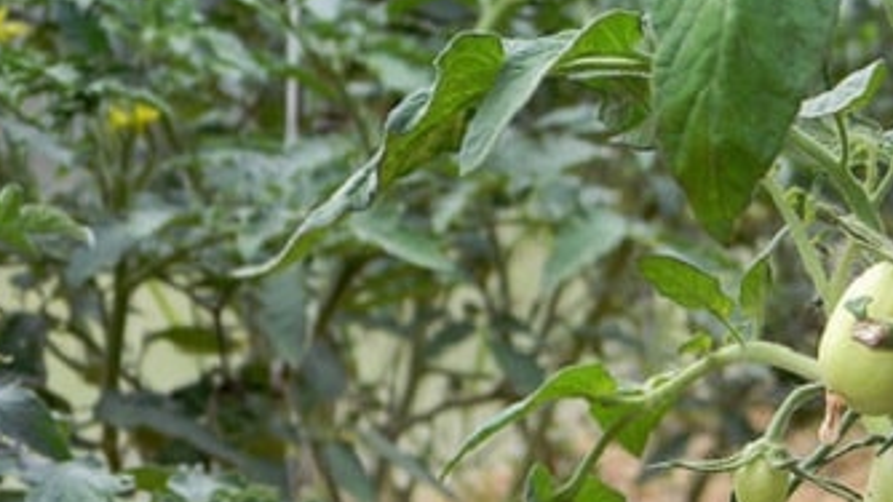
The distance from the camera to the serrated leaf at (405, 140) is 87.8 centimeters.
